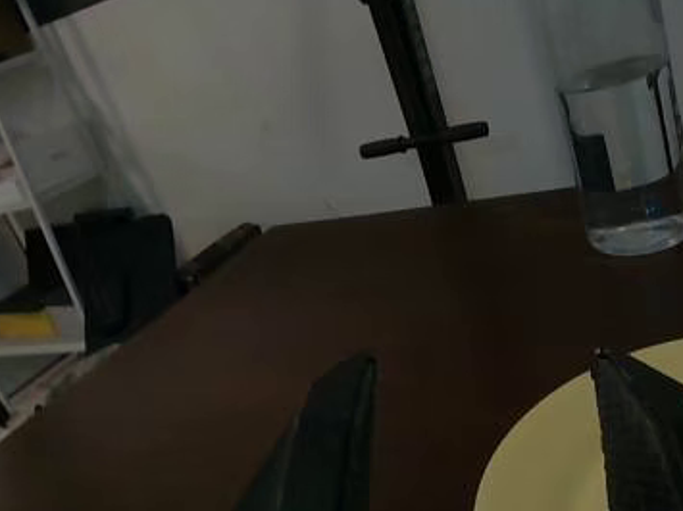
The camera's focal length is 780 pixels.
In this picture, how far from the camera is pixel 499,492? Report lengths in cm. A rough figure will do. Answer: Roughly 32 cm.
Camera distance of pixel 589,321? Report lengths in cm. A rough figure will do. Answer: Roughly 44 cm from the viewpoint.
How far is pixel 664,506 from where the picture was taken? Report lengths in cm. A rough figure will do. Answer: 8 cm or so.
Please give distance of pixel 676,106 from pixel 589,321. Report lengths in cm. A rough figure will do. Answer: About 14 cm apart.
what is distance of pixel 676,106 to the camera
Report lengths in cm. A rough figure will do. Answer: Approximately 46 cm.
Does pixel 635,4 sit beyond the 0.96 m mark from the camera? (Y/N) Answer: N.
